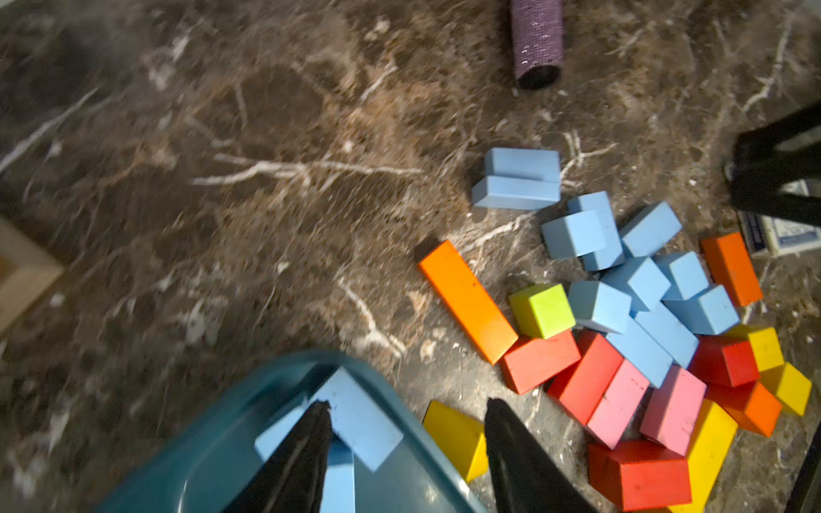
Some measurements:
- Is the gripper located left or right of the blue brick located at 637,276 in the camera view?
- Left
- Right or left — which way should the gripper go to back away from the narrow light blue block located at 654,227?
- Left
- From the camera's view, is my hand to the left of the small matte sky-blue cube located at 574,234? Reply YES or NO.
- YES
